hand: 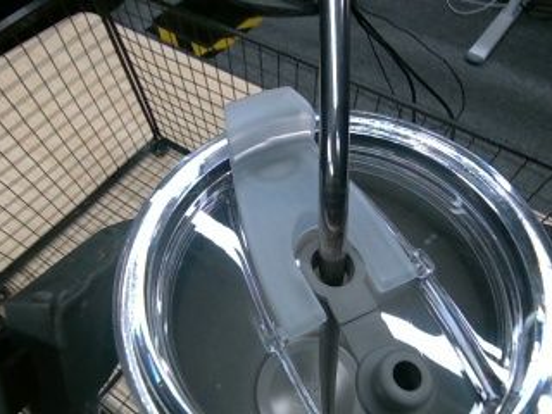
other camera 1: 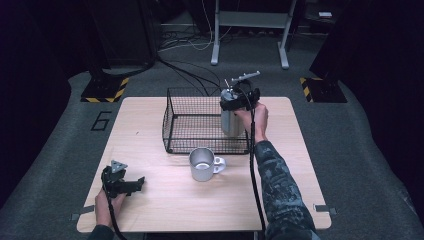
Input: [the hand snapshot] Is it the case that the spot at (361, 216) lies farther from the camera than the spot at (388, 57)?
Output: No.
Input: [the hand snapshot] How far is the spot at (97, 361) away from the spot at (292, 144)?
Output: 5.5 cm.
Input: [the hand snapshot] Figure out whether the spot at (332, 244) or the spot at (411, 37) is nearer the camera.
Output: The spot at (332, 244).
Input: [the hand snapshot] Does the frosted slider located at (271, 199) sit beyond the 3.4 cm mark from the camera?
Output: Yes.
